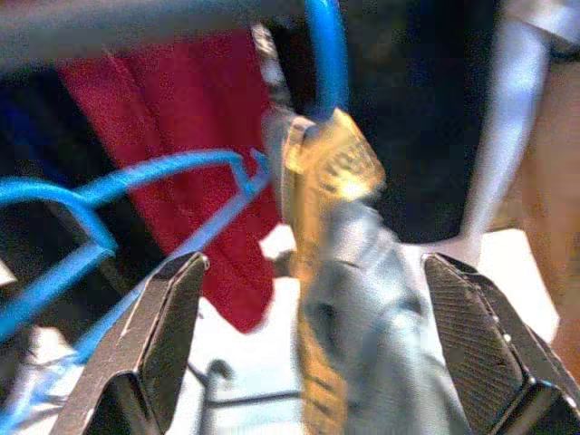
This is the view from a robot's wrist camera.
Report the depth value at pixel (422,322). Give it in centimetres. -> Pixel (422,322) sits about 9.6 cm away.
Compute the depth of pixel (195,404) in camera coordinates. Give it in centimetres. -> Its depth is about 88.1 cm.
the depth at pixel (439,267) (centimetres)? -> The camera is 10.4 cm from pixel (439,267).
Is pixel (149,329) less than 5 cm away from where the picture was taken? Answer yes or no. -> no
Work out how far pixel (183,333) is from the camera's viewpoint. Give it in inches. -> 3.4 in from the camera.
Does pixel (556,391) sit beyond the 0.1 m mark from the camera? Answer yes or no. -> no
